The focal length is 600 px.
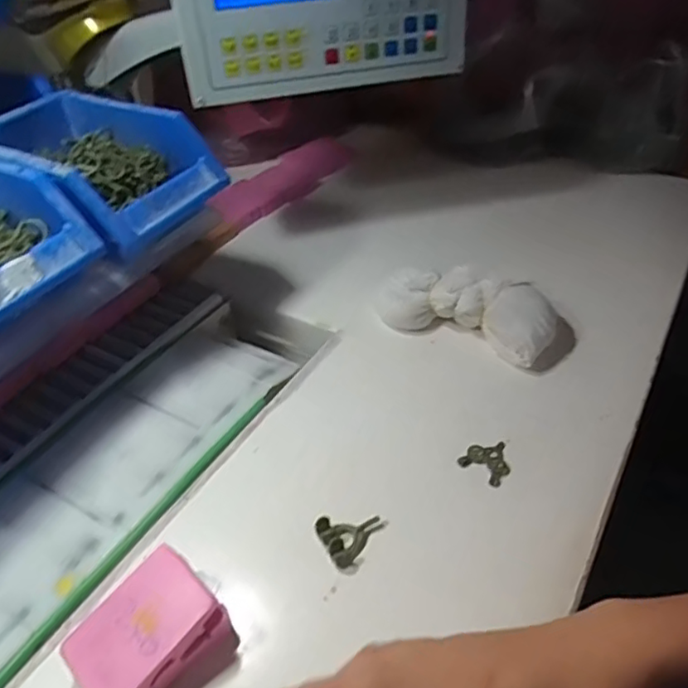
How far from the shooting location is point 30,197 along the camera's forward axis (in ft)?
1.405

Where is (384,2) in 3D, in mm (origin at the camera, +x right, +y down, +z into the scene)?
(34, -292, 517)

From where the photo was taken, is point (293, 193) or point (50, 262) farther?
point (293, 193)

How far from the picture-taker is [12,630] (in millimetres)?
359

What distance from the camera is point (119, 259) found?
17.85 inches

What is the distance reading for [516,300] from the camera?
1.653ft

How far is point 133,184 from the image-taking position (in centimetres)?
48.5

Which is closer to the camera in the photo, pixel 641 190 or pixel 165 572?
pixel 165 572

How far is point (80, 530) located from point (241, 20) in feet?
1.359

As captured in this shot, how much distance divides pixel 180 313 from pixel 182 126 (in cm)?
18.9

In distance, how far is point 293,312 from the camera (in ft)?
1.929

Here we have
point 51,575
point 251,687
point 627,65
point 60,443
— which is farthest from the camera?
point 627,65

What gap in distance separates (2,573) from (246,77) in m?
0.425

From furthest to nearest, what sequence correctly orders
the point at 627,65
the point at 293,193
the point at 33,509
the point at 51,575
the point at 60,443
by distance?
the point at 293,193
the point at 627,65
the point at 60,443
the point at 33,509
the point at 51,575

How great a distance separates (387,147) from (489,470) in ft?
1.984

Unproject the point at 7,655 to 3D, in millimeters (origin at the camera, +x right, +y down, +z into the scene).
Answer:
(-195, 180, 350)

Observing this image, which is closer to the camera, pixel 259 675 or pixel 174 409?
pixel 259 675

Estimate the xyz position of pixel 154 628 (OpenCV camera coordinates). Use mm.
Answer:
(-104, 156, 330)

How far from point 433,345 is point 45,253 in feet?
1.040

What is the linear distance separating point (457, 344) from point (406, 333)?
0.154 feet

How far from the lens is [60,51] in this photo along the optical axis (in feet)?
2.210

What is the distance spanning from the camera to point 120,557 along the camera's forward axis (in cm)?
40.1

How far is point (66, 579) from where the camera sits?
38.2 cm
